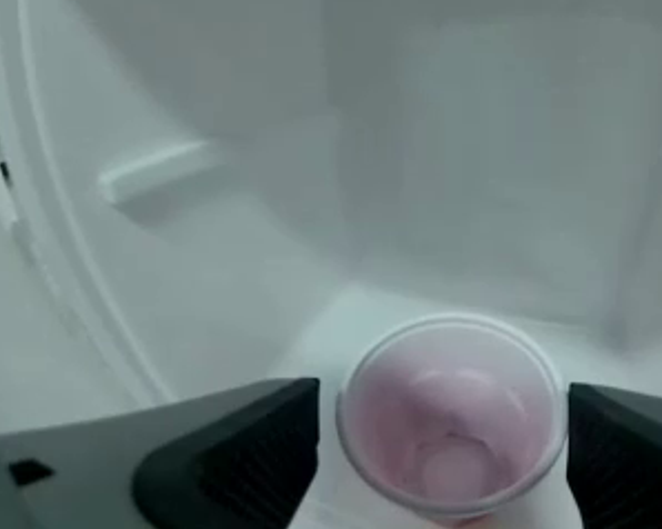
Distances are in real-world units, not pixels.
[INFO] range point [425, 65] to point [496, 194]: 0.076 m
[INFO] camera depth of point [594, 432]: 0.057 m
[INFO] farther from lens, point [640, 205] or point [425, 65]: Point [425, 65]
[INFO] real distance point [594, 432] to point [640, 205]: 0.119 m
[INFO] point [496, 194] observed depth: 0.155 m
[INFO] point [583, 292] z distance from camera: 0.153 m
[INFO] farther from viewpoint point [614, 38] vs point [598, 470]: Point [614, 38]
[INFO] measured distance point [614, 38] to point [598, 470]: 0.156 m
